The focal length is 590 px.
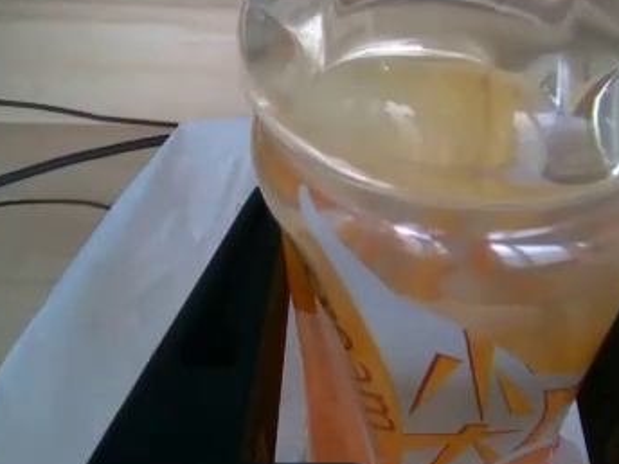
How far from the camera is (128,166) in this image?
0.384 metres

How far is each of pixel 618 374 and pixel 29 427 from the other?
4.56 inches

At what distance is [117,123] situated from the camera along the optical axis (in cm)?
41.5

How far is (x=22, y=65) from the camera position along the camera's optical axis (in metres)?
0.407

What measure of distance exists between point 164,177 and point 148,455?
10.5 centimetres

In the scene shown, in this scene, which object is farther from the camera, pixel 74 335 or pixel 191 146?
pixel 191 146

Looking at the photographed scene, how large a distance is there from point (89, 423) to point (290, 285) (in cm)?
8.3

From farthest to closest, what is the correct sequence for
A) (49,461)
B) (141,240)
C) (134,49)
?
(134,49) > (141,240) > (49,461)

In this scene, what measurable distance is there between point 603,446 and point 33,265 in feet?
0.997

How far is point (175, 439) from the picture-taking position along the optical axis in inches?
2.85

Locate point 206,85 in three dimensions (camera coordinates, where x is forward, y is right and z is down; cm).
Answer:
(39.1, -6.6, -9.6)

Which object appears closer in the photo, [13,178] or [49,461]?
[49,461]

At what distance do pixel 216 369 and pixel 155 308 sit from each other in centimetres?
10.2

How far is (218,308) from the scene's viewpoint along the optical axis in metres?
0.092

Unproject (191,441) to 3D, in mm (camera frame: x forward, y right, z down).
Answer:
(72, -13, 24)

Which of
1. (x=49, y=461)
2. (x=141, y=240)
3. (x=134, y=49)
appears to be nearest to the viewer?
(x=49, y=461)

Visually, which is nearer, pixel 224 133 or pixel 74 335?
pixel 74 335

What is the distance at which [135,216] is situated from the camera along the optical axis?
159 mm

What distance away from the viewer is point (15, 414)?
0.130 metres

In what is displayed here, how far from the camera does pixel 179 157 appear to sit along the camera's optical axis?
0.551 ft

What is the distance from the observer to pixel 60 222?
1.151ft

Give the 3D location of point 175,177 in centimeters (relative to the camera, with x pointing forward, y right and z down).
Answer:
(16.7, -3.6, -1.5)
